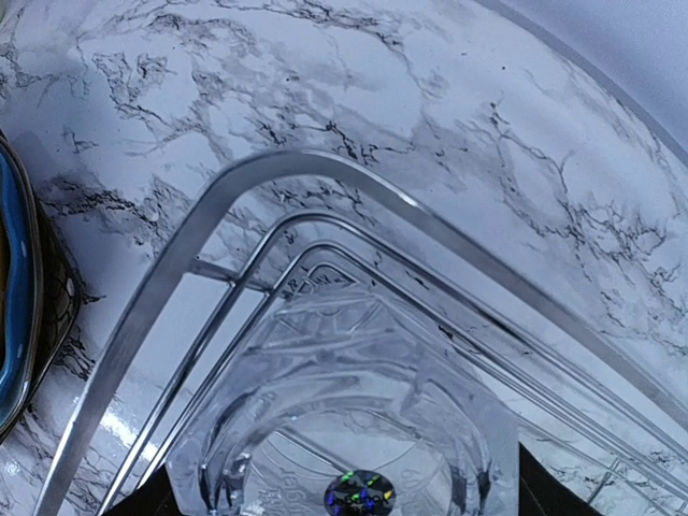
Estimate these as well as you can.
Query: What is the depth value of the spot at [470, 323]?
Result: About 172 millimetres
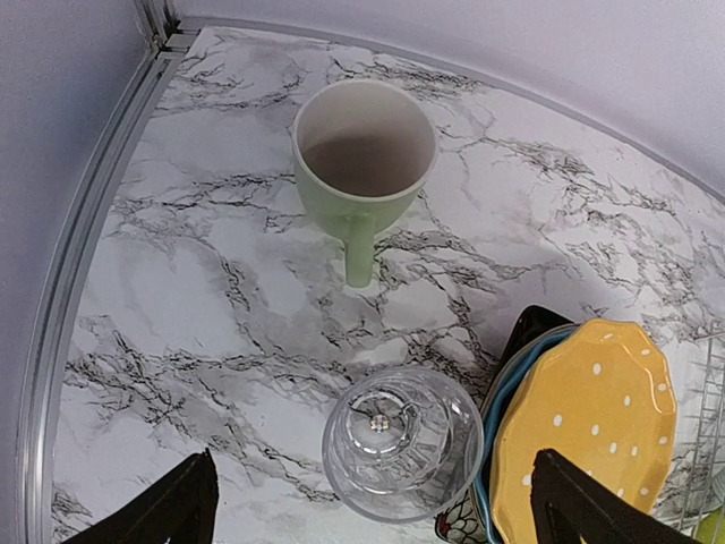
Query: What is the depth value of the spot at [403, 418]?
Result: About 264 millimetres
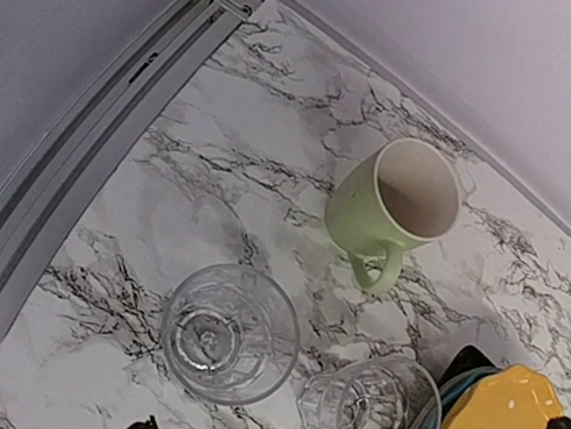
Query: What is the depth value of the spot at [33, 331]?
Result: About 295 millimetres
